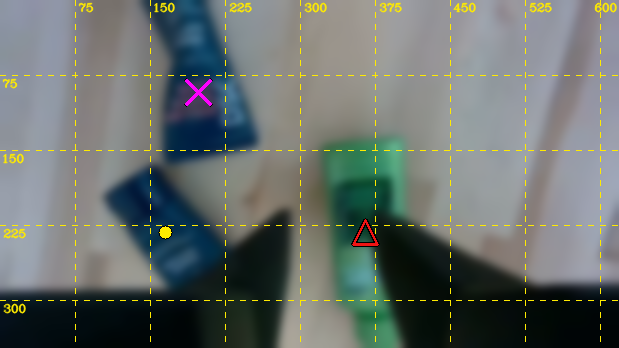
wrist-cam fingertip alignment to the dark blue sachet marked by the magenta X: left 0.062 m, up 0.039 m
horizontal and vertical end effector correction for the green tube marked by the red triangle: right 0.014 m, down 0.017 m
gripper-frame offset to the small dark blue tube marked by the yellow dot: left 0.079 m, down 0.024 m, forward 0.035 m
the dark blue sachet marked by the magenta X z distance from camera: 0.147 m
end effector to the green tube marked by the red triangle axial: 0.024 m
